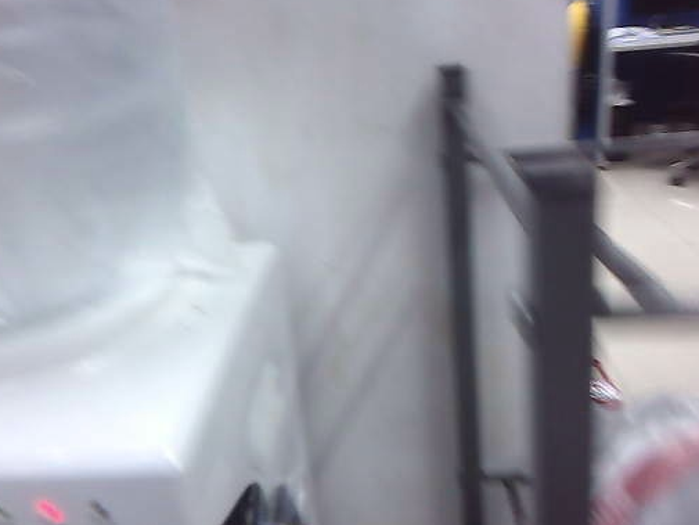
ok so the spot at pixel (540, 94) and the spot at pixel (298, 452), which one is further away from the camera in this shot
Answer in JSON.
Answer:
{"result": "spot at pixel (298, 452)"}
Work out how far the spot at pixel (611, 110) is from the camera's viewpoint. Answer in centimeters. A rough figure will do. Answer in JSON.
Answer:
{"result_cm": 355}
I want to know how far the spot at pixel (205, 21) is from the spot at pixel (98, 194). Answer in centimeters. A rough figure will do. Answer in JSON.
Answer:
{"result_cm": 23}
Depth to the spot at pixel (205, 21), please. Answer in centimeters. A rough figure will do. Answer in JSON.
Answer:
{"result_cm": 49}
what's the real distance the spot at pixel (649, 57) to the spot at pixel (299, 82)
Answer in centimeters. A rough figure will do. Answer in JSON.
Answer:
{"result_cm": 349}
